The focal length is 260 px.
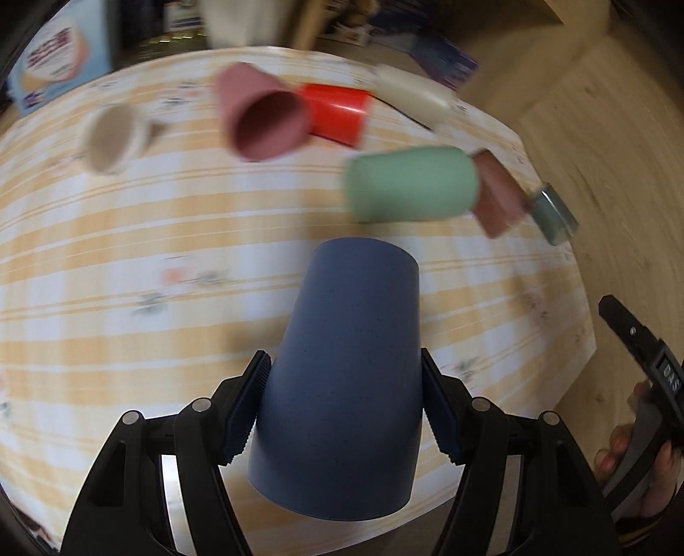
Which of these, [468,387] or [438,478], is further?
[468,387]

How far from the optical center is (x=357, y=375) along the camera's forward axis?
0.260 feet

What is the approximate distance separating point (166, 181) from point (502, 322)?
13.79 inches

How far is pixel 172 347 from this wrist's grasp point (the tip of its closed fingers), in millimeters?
108

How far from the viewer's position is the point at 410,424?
7.7cm

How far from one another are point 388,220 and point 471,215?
137 mm

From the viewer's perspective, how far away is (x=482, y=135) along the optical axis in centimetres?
38.8

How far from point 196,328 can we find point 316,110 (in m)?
0.202

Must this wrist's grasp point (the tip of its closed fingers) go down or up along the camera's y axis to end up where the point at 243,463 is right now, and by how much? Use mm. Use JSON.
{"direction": "down", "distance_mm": 80}

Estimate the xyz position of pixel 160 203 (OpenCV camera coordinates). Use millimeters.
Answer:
(-141, -63, 164)

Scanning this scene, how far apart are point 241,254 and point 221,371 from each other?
0.081m

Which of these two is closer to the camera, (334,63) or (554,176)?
(334,63)

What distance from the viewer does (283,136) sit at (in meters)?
0.205

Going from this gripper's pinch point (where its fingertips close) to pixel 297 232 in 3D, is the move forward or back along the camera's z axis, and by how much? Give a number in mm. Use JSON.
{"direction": "forward", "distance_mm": 65}

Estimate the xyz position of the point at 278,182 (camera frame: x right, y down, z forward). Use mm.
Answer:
(-51, -84, 204)

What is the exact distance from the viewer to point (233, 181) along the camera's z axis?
191 millimetres

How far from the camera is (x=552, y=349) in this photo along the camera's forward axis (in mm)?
269

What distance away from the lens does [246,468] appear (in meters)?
0.131

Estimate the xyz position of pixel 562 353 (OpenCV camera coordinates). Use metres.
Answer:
(0.331, 0.104, 0.278)

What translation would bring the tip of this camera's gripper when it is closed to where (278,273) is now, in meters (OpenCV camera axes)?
(-0.043, -0.042, 0.050)

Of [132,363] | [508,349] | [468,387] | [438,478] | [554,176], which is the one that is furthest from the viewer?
[554,176]

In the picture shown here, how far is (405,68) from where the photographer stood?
1.466ft

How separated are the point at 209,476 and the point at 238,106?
20.0 centimetres

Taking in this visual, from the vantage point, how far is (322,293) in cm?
9.6

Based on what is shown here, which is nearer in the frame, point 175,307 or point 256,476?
point 256,476

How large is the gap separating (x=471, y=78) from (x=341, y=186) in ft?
1.794

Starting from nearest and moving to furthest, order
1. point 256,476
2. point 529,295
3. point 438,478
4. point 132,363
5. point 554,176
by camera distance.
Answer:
point 256,476 → point 132,363 → point 438,478 → point 529,295 → point 554,176
